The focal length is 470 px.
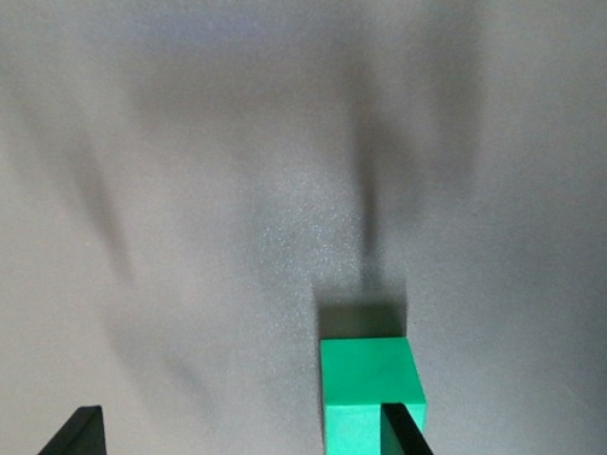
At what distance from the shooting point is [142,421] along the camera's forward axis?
0.684 feet

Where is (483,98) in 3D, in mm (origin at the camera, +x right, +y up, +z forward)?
(56, 40, 150)

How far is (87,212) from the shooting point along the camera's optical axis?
163 millimetres

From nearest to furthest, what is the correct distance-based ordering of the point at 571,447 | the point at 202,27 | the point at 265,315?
1. the point at 202,27
2. the point at 265,315
3. the point at 571,447

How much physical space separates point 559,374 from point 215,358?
0.145 meters

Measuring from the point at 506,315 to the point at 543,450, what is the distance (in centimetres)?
8.3

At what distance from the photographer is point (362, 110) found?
15.0cm

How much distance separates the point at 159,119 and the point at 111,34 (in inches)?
1.10

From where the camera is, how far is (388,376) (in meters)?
0.168

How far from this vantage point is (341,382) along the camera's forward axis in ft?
0.545

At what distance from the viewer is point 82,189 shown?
15.9 centimetres

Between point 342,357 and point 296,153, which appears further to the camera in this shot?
point 342,357

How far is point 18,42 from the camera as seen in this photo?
0.138 metres

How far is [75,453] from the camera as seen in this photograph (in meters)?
0.122

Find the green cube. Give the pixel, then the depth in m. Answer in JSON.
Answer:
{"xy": [369, 396], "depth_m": 0.160}

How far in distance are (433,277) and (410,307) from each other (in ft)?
0.051

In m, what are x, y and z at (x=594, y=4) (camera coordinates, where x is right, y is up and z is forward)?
(0.082, 0.063, 0.139)

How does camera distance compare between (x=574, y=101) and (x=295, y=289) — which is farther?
(x=295, y=289)
